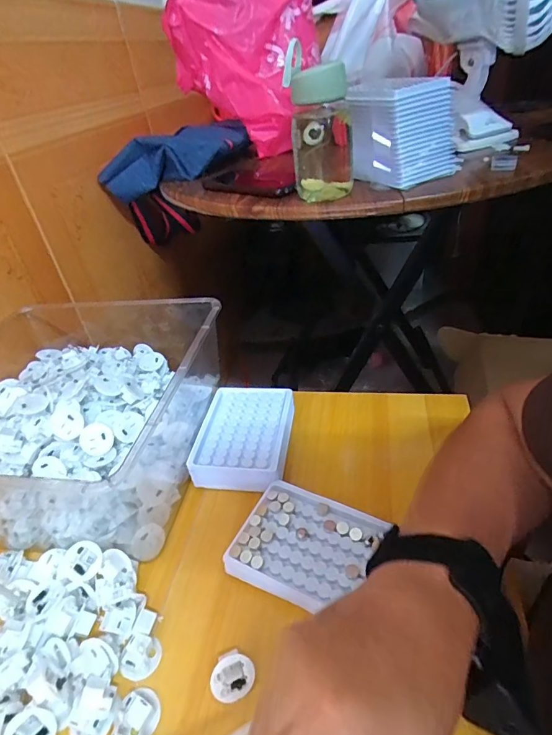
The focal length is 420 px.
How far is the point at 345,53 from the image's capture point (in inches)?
29.14

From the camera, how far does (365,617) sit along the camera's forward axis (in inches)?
7.84

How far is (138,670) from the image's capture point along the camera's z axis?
332 millimetres

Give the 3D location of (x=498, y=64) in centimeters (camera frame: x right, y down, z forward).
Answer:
(30.9, -42.1, 58.6)

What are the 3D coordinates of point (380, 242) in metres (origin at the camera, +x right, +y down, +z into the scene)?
(0.372, -0.447, 1.503)

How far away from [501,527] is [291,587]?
177mm

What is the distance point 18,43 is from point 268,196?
0.369 metres

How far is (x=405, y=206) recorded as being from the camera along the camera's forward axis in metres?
0.509

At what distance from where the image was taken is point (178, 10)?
24.83 inches

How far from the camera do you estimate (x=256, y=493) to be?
45.6cm

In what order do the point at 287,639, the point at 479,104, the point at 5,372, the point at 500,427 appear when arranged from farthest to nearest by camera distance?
the point at 479,104, the point at 5,372, the point at 500,427, the point at 287,639

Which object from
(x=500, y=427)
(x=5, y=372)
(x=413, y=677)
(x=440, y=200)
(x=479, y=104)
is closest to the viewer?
(x=413, y=677)

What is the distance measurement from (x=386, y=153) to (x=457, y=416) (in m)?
0.333

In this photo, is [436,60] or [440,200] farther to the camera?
[436,60]

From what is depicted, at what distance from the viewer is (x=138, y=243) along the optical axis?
87.4 cm

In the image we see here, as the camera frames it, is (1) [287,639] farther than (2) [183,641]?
No

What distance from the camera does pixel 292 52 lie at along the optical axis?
45.4cm

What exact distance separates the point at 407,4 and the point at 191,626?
817 millimetres

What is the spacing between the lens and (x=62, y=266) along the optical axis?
0.664 meters

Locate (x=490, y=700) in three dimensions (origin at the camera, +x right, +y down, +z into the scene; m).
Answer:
(0.107, 0.167, 0.211)

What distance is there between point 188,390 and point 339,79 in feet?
1.301

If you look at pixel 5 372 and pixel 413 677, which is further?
pixel 5 372

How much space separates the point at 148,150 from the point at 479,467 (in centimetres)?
68.1
